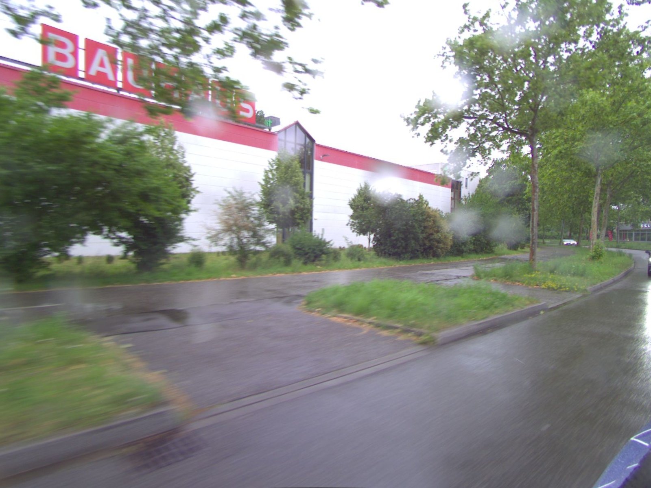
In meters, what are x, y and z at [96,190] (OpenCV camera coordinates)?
(-6.14, -1.38, 10.73)

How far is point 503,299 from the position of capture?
8741 millimetres

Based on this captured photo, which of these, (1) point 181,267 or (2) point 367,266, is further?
(2) point 367,266

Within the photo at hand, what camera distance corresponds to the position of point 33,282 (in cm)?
995

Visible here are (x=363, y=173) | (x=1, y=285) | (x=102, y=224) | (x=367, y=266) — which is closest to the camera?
(x=1, y=285)

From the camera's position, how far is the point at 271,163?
2637 cm

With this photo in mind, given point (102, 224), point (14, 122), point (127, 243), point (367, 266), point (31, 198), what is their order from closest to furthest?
point (14, 122), point (31, 198), point (102, 224), point (127, 243), point (367, 266)

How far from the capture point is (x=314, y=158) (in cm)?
3485

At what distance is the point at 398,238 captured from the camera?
2086 centimetres

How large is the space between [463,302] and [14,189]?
9.82m

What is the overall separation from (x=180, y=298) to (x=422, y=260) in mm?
14582

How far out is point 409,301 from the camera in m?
7.47

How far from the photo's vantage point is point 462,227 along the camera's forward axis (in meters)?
25.9

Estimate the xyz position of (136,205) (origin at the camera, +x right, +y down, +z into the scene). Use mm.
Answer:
(-4937, -981, 10473)

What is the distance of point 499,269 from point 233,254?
9.89 metres

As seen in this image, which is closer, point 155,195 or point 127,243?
point 155,195

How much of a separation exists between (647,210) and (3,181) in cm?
9863

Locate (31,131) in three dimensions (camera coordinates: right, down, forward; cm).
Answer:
(-643, -236, 873)

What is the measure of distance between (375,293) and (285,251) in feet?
27.2

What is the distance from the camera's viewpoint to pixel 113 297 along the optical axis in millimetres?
8785

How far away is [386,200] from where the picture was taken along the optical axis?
67.3ft

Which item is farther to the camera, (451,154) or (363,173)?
(363,173)

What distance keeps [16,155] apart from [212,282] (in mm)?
5438
